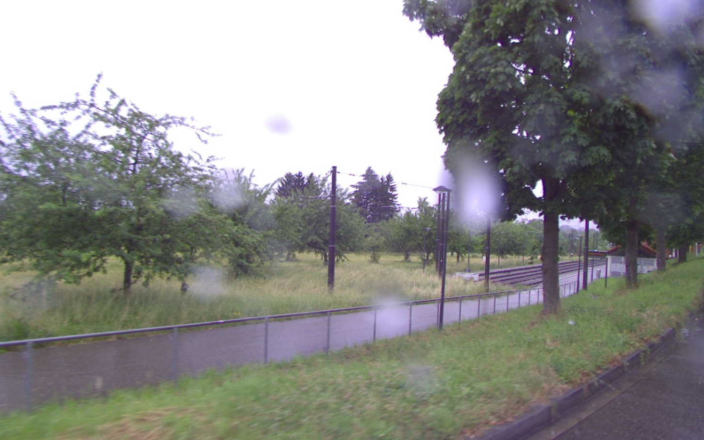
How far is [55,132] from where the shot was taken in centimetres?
1210

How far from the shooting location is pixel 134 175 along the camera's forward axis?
12.7m

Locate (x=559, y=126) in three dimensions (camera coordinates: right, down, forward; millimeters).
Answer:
(4062, -1764, 9628)

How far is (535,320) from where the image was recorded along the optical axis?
31.6ft

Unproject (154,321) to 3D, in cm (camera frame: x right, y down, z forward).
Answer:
(-490, 242, 1154)

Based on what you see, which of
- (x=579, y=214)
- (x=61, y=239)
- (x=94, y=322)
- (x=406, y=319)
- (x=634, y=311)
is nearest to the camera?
(x=634, y=311)

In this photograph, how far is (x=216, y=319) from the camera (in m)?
13.0

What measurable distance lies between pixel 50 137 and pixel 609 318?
13.1 meters

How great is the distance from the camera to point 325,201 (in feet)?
127

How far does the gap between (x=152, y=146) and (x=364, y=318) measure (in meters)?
8.86

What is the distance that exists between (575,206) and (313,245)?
31475 millimetres

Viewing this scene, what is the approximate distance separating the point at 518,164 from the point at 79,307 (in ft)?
32.8

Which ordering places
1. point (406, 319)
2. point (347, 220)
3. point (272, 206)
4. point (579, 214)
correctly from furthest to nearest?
point (347, 220) → point (272, 206) → point (406, 319) → point (579, 214)

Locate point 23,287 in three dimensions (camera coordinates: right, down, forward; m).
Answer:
(-8.03, 1.57, 11.24)

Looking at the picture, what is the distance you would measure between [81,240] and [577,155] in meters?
11.5

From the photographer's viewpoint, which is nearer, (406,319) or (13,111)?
(13,111)

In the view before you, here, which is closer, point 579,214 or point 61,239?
point 579,214

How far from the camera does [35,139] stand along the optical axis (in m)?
11.9

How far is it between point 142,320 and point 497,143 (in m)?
8.83

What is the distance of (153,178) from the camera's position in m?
14.2

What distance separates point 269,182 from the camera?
3265cm

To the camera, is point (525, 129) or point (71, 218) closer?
point (525, 129)

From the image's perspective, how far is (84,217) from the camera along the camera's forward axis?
13313 mm
